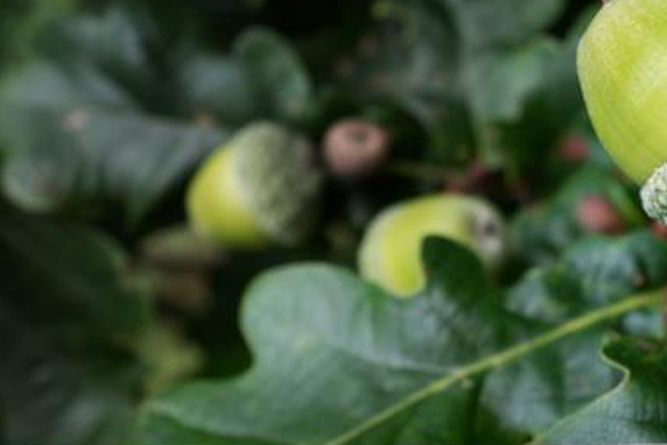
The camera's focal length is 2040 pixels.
| Distance (point <604, 195>, the lobed leaf @ <398, 360>) | 3.3 cm. |
| d(point <151, 65>, point <494, 184>) | 5.0 cm. |
| distance from camera to the lobed leaf @ <398, 360> | 20.8 cm. |
| farther from camera (point <151, 65> vs point <604, 195>) | Point <151, 65>. |
| point <51, 69> camera depth | 26.4 cm. |
